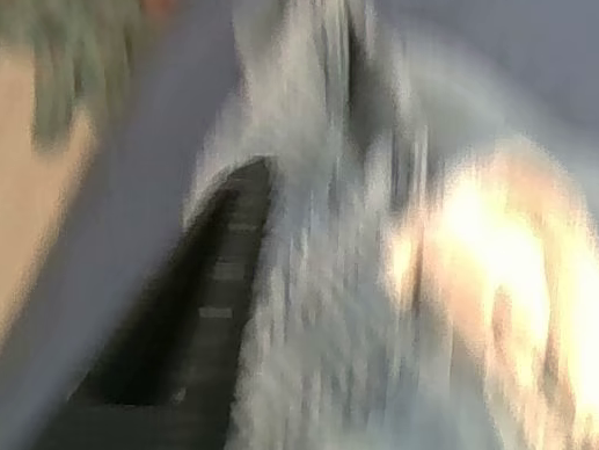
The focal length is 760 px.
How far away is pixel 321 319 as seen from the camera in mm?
294

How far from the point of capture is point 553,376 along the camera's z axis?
24.1 cm

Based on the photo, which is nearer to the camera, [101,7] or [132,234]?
[132,234]

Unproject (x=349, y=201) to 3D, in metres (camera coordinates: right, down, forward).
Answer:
(0.021, -0.010, 0.308)

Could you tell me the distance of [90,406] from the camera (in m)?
0.083

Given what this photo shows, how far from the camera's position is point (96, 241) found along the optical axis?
1.070 ft

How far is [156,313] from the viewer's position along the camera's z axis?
95mm

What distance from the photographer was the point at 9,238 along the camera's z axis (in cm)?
88.9

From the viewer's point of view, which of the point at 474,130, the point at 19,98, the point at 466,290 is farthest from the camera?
the point at 19,98

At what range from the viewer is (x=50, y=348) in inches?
12.28

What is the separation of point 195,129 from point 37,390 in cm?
12.2

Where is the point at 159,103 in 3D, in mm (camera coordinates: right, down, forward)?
(-61, -55, 349)

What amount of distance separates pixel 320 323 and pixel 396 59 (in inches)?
4.97

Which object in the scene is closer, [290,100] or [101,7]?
[290,100]

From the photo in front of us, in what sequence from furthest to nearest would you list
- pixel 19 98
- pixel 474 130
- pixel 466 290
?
pixel 19 98
pixel 474 130
pixel 466 290

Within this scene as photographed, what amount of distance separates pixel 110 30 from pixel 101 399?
0.991 m

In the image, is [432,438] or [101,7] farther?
[101,7]

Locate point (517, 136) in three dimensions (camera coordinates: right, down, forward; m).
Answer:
(0.100, -0.041, 0.335)

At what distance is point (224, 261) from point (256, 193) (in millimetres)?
17

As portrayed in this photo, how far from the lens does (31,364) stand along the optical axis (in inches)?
12.28

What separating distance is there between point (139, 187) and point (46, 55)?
2.363 feet

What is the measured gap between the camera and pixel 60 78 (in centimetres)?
98.1

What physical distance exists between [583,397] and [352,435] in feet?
0.292
